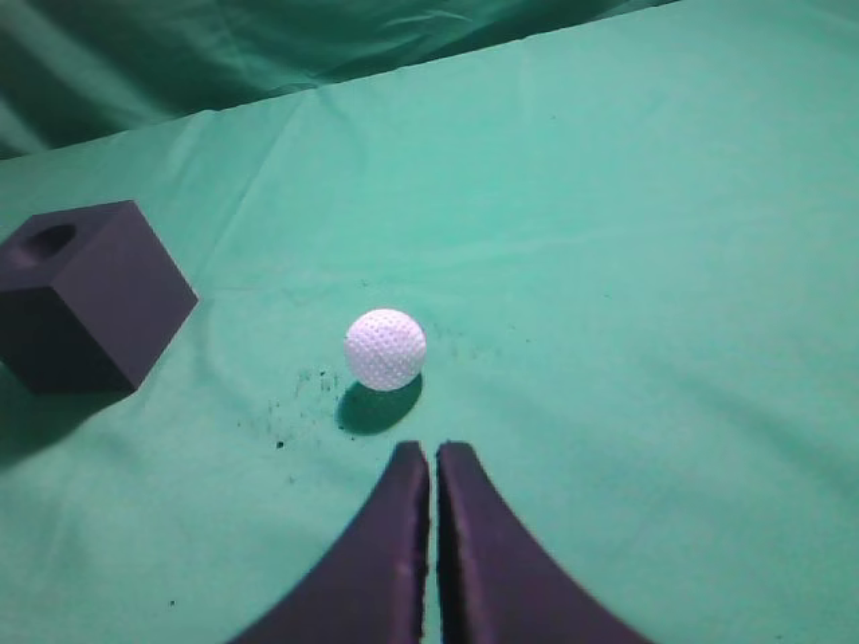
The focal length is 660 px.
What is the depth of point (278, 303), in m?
0.406
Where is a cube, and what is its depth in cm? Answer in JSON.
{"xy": [97, 298], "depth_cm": 35.9}
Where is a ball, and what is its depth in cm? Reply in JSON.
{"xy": [385, 342], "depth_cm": 29.9}
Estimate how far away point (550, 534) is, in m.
0.242
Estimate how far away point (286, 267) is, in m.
0.437
